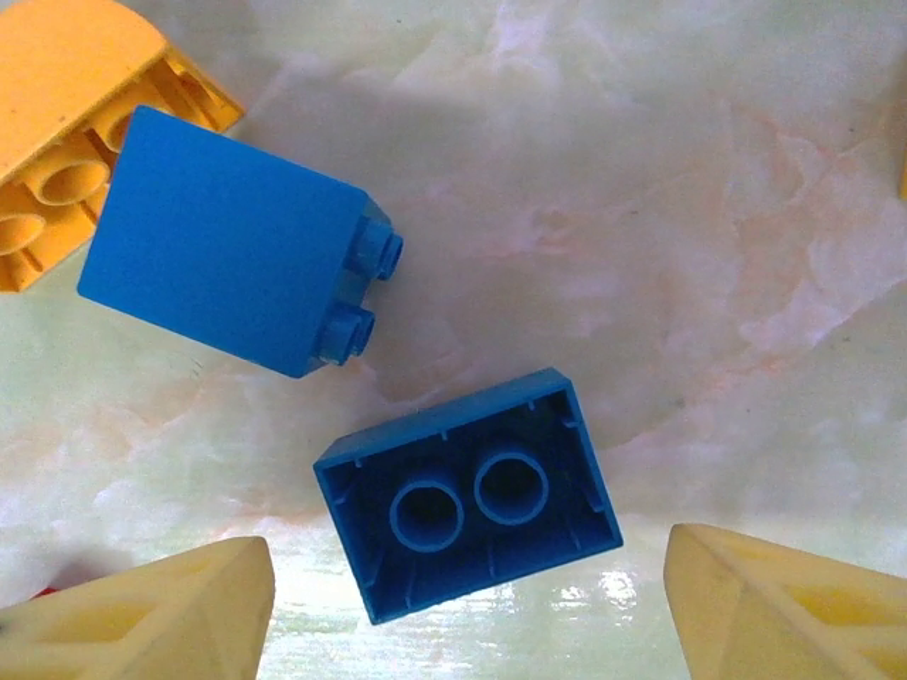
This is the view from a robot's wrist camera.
The lateral correction needed for the yellow lego @ <82, 60> is to the left.
You point straight at the blue lego @ <476, 492> after moving 0.2 cm to the right and 0.7 cm up.
The camera sees the blue lego @ <476, 492> at a depth of 9.7 cm.
The along-axis distance from the fingertips to the yellow lego @ <82, 60> works out to 2.4 cm.
